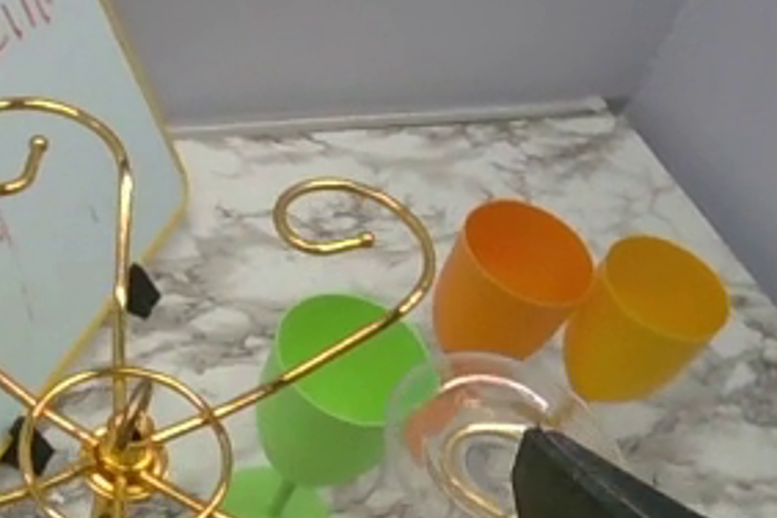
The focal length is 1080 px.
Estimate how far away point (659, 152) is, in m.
1.08
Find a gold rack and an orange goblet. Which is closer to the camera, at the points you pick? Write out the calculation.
Gold rack: at (119, 458), depth ≈ 28.6 cm
Orange goblet: at (544, 285), depth ≈ 66.4 cm
Compare the depths: 28.6 < 66.4
Closer to the camera: gold rack
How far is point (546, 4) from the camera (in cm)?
94.1
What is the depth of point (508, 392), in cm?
30.2
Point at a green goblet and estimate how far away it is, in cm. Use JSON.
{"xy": [323, 428], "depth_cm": 52.8}
